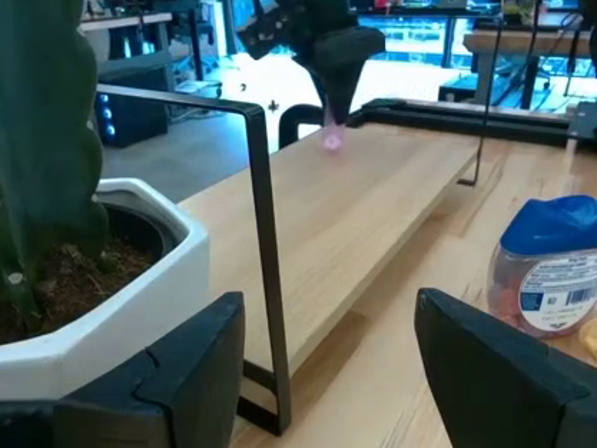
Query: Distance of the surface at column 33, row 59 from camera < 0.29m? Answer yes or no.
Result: yes
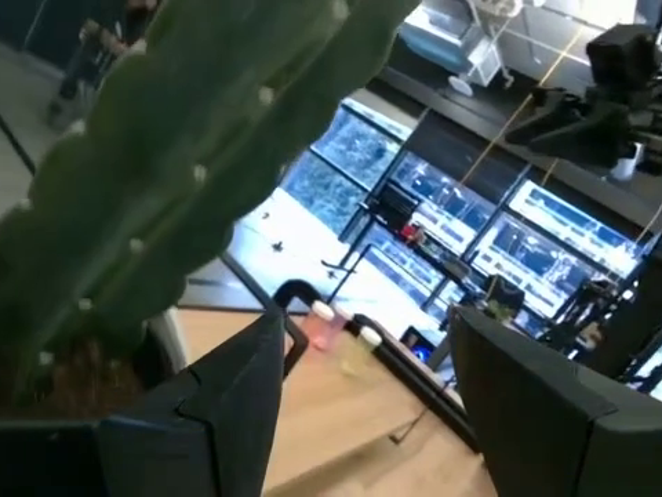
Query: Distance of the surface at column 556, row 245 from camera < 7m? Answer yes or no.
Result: yes
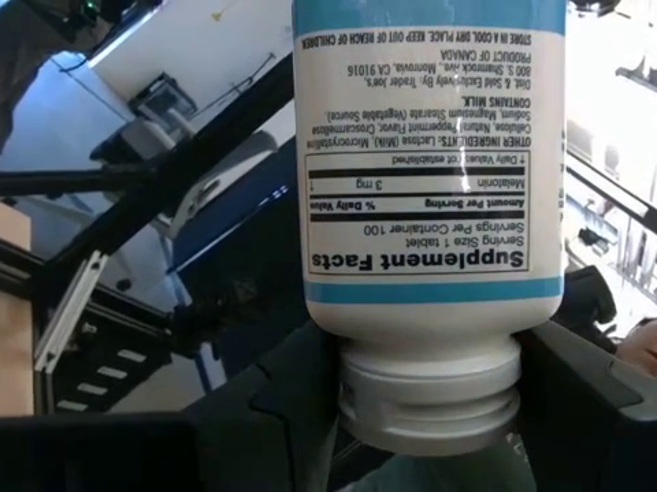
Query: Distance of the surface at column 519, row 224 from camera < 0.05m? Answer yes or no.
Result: no
